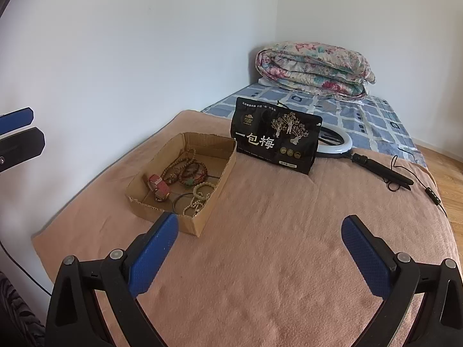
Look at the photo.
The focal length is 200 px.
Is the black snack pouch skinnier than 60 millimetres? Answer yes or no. No.
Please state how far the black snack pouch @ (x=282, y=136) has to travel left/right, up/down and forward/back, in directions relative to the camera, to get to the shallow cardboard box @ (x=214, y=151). Left: 177 millimetres, down: 36 millimetres, forward: 28 millimetres.
